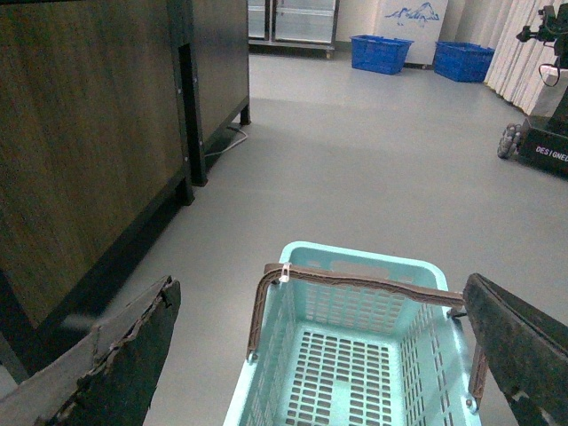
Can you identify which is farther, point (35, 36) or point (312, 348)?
point (312, 348)

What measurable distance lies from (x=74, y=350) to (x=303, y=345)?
2.250 feet

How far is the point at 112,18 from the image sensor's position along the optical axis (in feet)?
2.208

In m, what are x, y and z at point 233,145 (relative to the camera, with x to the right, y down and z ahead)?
(-0.210, -0.306, 1.491)

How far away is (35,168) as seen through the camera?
525 mm

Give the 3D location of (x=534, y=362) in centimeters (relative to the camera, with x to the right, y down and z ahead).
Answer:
(5.4, 3.1, 7.5)

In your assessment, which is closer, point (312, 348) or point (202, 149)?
point (312, 348)

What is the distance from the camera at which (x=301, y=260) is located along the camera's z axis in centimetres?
67.8

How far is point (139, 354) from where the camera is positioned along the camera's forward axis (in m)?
0.079

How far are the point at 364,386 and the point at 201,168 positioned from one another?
821mm

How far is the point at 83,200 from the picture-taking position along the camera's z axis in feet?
2.109

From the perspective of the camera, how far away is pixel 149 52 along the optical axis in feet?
2.717

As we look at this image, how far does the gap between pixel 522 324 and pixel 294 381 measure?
63.2 cm

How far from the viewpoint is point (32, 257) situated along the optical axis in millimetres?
534

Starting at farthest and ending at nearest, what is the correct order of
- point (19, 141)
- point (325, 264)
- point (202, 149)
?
point (202, 149) → point (325, 264) → point (19, 141)

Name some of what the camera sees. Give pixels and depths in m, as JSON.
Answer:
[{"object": "basket", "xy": [355, 256], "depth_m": 0.650}]

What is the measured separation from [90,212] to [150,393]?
66.9cm

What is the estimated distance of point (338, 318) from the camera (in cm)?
72.4
